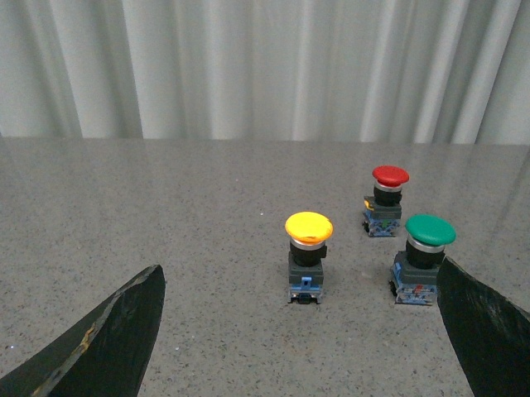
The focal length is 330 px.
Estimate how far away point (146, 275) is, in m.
0.09
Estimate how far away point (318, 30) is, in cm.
57.9
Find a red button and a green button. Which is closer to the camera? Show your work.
Red button: at (389, 175), depth ≈ 35.2 cm
Green button: at (429, 229), depth ≈ 26.3 cm
Comparison: 26.3 < 35.2
Answer: green button
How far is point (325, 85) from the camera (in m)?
0.63
